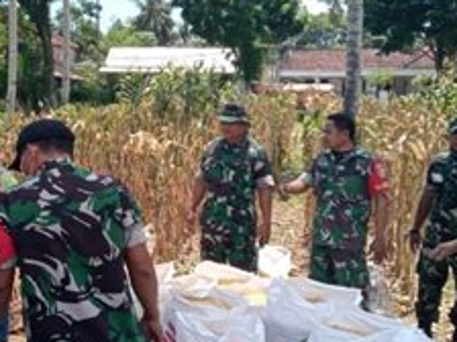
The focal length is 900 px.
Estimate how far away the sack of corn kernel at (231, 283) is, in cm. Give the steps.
Endpoints: (193, 270), (267, 293)
Physical span ~ 38.4 cm
Span in the image = sqrt((267 - 193)**2 + (293 - 270)**2) = 77 px
Distance from the camera = focal length * physical span / span in the image = 900 * 38.4 / 77 = 448.8 cm
